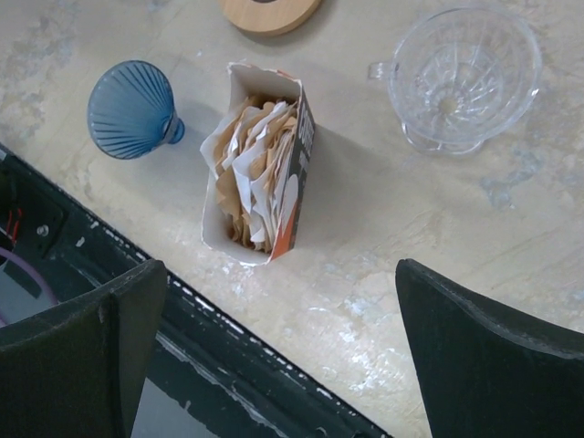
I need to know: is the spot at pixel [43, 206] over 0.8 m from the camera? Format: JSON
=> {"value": false}
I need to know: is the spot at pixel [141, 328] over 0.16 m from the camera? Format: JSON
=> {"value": false}
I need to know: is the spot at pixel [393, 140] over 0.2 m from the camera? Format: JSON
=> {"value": true}
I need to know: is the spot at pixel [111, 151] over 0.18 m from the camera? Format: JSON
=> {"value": true}
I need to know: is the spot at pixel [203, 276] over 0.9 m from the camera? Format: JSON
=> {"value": false}
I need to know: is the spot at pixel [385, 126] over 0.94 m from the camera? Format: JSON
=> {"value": false}
